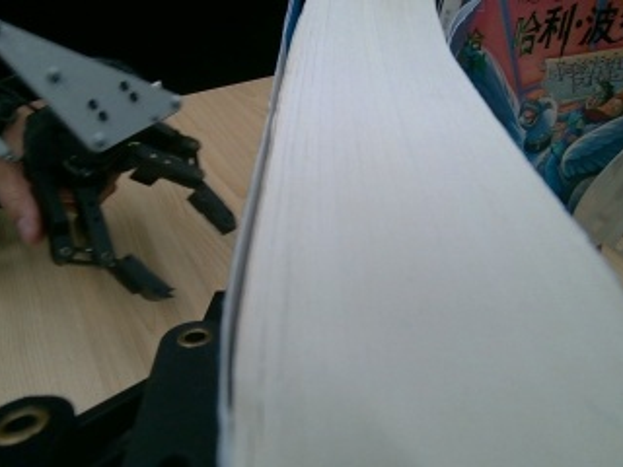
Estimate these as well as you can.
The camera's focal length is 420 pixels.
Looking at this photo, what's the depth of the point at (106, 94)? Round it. 8 inches
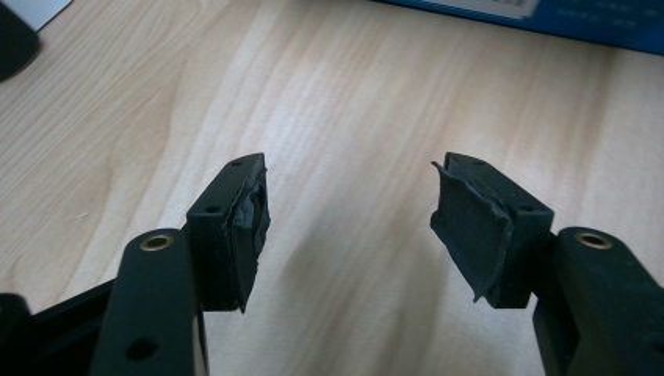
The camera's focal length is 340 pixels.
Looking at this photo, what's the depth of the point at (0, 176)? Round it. 6 inches
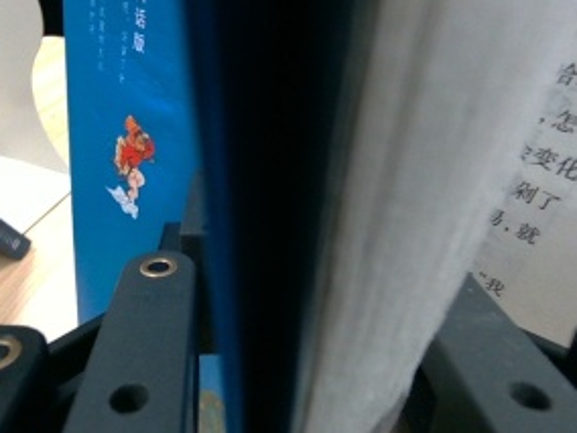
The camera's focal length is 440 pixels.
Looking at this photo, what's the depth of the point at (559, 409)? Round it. 2 inches
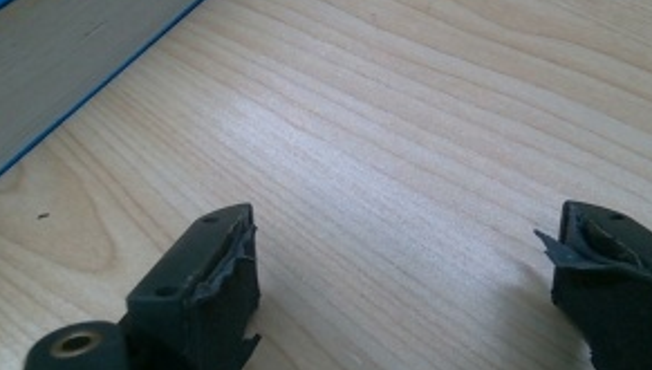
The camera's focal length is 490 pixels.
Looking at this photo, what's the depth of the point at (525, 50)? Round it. 6 inches
